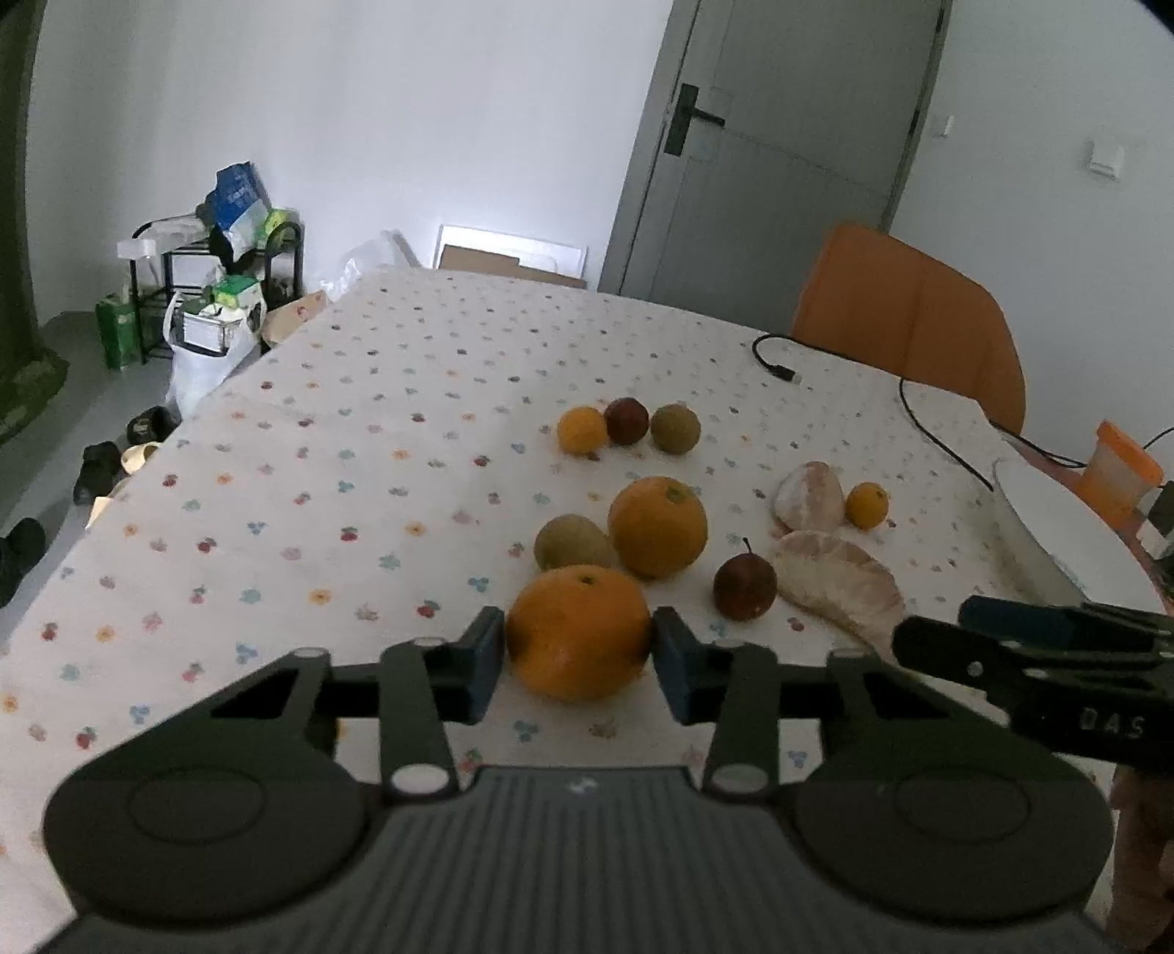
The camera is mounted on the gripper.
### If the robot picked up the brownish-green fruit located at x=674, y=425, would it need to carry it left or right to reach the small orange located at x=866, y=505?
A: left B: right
B

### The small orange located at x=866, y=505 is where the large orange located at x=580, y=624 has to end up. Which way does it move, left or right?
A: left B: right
B

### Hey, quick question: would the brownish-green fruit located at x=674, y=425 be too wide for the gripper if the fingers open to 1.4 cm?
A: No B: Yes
B

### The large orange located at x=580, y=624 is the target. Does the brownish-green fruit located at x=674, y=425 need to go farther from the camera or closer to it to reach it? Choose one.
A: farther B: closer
B

